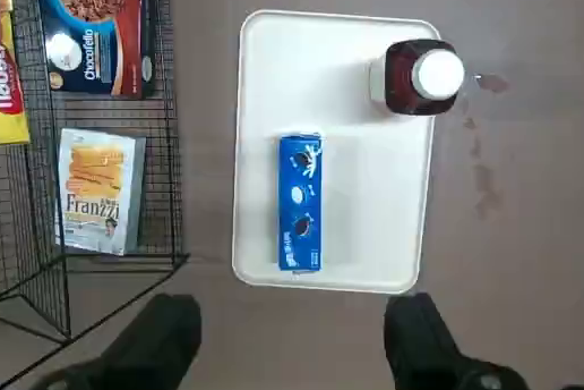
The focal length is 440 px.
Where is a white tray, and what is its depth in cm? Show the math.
Location: (331, 71)
Edges: (324, 289), (340, 15)
Apparent size = √((340 − 324)² + (289 − 15)²) = 274 px
Physical size ≈ 38.1 cm
Distance from the camera = focal length × physical size / apparent size = 440 × 38.1 / 274 = 61.2 cm
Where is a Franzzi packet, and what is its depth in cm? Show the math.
Location: (96, 192)
Edges: (95, 252), (103, 133)
Apparent size = √((103 − 95)² + (252 − 133)²) = 119 px
Physical size ≈ 15.9 cm
Distance from the camera = focal length × physical size / apparent size = 440 × 15.9 / 119 = 58.8 cm
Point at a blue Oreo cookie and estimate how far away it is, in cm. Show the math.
Location: (300, 203)
Edges: (300, 135), (300, 271)
Apparent size = 271 − 135 = 136 px
Physical size ≈ 17.5 cm
Distance from the camera = focal length × physical size / apparent size = 440 × 17.5 / 136 = 56.6 cm
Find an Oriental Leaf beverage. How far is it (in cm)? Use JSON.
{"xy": [422, 76], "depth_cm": 34.8}
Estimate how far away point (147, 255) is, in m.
0.629
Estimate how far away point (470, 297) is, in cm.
63.5
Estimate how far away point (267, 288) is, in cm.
63.5
